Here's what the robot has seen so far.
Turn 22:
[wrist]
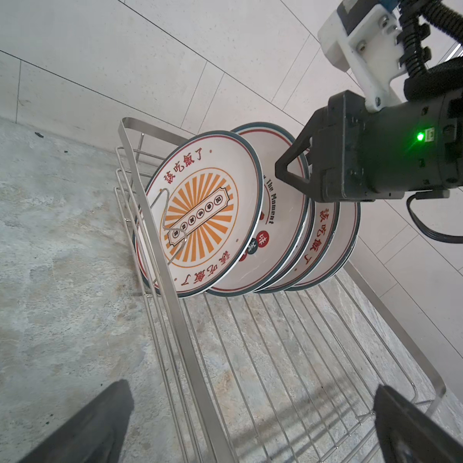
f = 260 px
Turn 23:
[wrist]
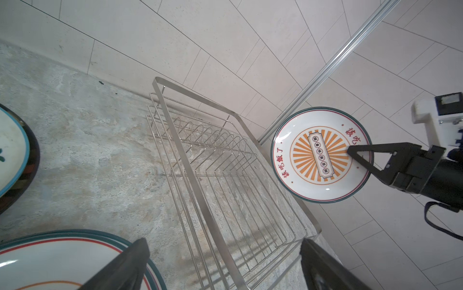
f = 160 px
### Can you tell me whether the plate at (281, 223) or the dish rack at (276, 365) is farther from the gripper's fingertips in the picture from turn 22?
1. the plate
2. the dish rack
2.

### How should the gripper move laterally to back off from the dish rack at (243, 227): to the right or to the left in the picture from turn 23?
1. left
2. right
1.

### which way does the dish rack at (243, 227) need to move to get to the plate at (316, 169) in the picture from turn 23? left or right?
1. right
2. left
1.

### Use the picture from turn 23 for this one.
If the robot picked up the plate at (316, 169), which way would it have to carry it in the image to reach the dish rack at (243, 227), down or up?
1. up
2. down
2.

